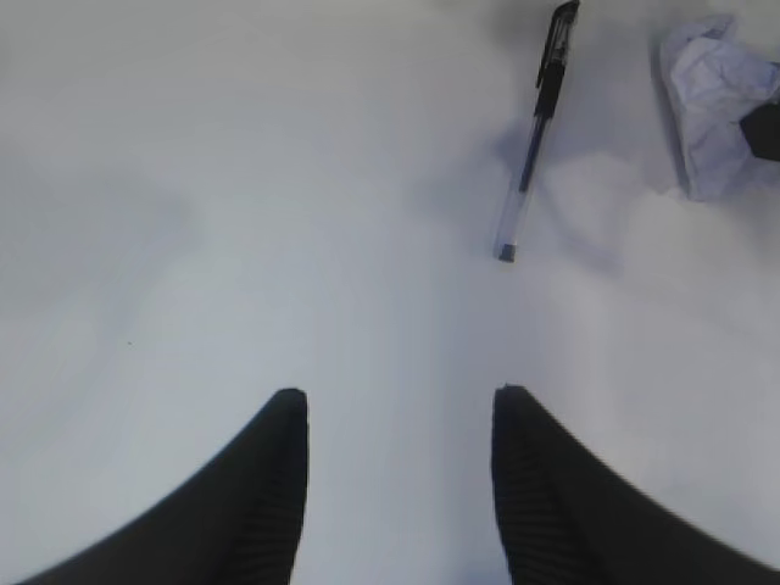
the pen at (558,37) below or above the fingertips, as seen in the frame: above
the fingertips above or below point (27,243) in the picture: below
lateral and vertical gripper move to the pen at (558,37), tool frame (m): right by 0.089, up by 0.075
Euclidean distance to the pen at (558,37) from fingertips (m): 0.282
